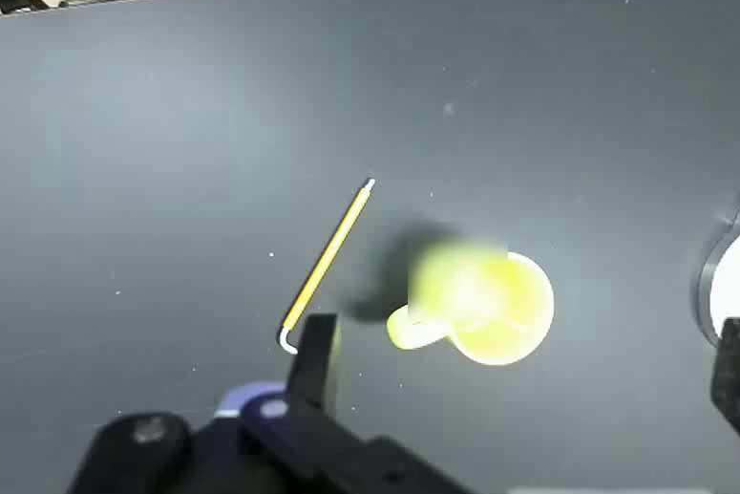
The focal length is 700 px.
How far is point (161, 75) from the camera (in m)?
0.534
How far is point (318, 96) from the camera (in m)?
0.565
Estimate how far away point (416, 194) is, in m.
0.596
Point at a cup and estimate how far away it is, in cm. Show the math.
Pixel: (479, 305)
Edges: (410, 291), (552, 318)
Apparent size = √((552 - 410)² + (318 - 291)²) = 145 px
Actual size ≈ 11.7 cm
Distance = focal length · actual size / apparent size = 700 · 11.7 / 145 = 56.5 cm
